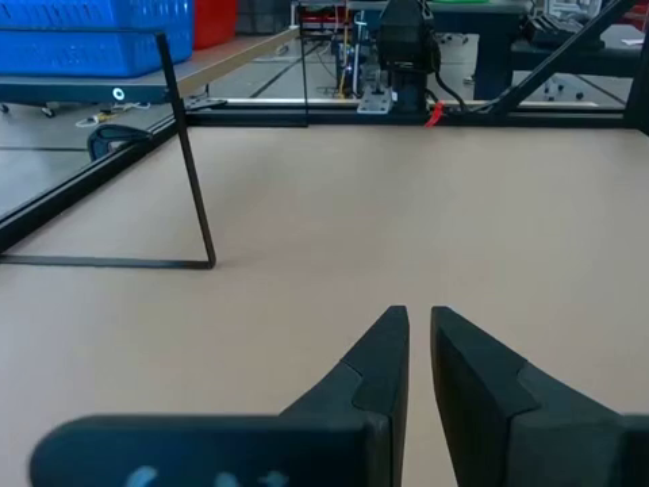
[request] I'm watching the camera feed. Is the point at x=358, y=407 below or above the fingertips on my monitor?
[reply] The point at x=358, y=407 appears below the fingertips in the shot.
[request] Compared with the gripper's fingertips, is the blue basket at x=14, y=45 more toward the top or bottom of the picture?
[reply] The blue basket at x=14, y=45 is nearer the top of the picture than the gripper's fingertips.
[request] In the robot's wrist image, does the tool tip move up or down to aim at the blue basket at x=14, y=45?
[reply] Aiming the end effector at the blue basket requires, in the camera image, a move up.
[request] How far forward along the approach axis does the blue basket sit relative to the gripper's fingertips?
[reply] Measured along the approach axis, the fingertips are short of the blue basket by 10.9 in.
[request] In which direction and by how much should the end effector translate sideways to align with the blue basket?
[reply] Measured sideways from the fingers, the position of the blue basket is 11.7 in left.
